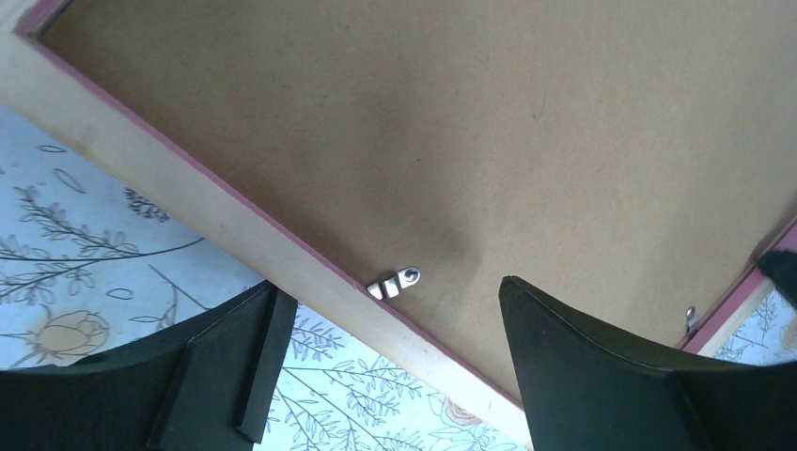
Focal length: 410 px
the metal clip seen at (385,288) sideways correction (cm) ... left by 0.4
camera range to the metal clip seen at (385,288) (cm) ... 15.9
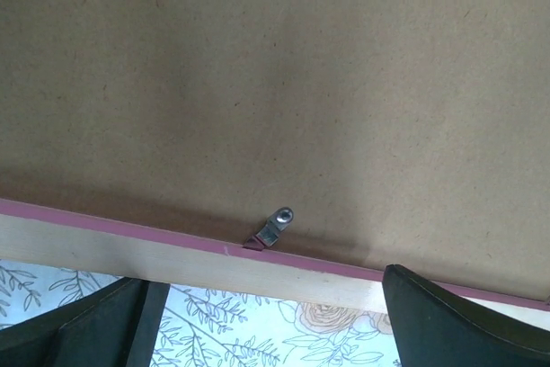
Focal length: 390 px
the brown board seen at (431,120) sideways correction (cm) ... right by 6.3
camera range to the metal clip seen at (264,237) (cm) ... 15.4
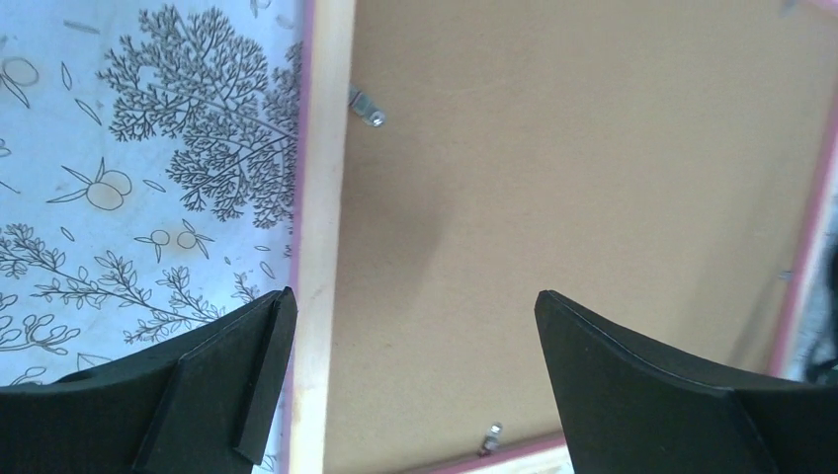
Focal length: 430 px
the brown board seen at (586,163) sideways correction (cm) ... right by 9.7
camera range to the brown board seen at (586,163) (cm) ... 24.4
